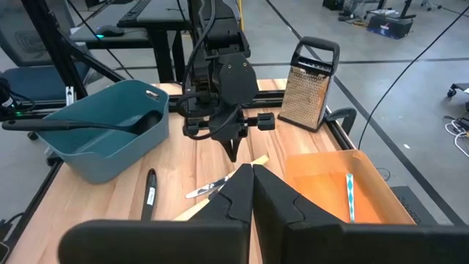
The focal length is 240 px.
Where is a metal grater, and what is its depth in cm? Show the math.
Position in the image: (311, 72)
Edges: (297, 125), (320, 39)
Size in pixels = √((320 − 297)² + (125 − 39)²) = 89 px
Physical size ≈ 24.6 cm
Distance from the camera = focal length × physical size / size in pixels = 240 × 24.6 / 89 = 66.3 cm
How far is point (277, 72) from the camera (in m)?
2.855
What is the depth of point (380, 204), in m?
0.489
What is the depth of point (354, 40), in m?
3.643
